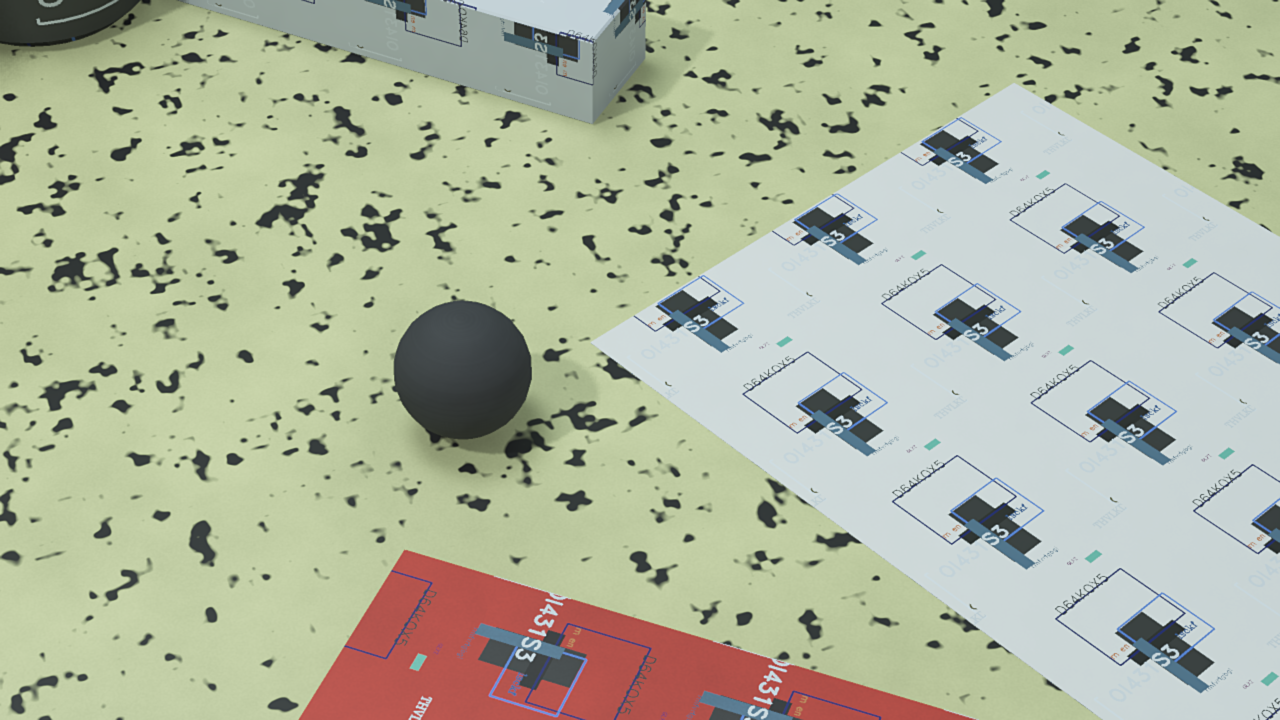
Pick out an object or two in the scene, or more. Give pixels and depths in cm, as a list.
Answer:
- ball (462, 370): 77.3 cm

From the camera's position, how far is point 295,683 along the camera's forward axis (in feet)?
2.392

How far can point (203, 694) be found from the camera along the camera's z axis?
726mm

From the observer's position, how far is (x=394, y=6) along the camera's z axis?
0.927 metres

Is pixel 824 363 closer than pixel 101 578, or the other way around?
pixel 101 578

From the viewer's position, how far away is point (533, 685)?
0.703m

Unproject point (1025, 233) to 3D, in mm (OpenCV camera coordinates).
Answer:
(132, -43, 879)

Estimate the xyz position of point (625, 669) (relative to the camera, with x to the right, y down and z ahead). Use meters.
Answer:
(-0.004, 0.085, 0.708)

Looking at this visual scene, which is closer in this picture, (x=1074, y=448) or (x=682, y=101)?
(x=1074, y=448)

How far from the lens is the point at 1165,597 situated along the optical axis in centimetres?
75.6

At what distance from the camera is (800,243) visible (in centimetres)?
87.4

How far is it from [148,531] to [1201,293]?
1.158 feet

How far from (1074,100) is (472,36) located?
22.0 cm

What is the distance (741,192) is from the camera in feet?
2.934

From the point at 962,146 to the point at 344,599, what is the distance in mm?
297

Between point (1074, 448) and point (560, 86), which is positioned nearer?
point (1074, 448)

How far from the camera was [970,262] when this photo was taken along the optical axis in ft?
2.846

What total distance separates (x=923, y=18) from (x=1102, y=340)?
0.187 m
